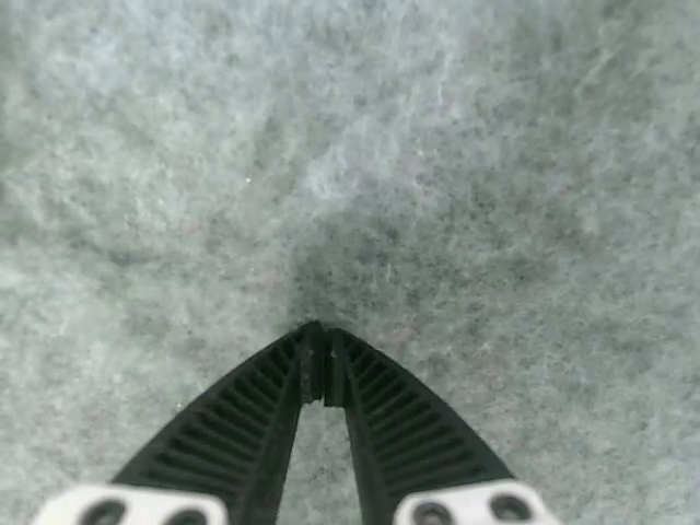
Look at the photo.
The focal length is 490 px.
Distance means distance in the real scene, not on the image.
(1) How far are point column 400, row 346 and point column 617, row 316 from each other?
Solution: 5.4 centimetres
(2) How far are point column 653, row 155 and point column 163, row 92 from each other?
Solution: 11.0 centimetres
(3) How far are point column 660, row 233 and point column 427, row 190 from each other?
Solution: 5.8 centimetres
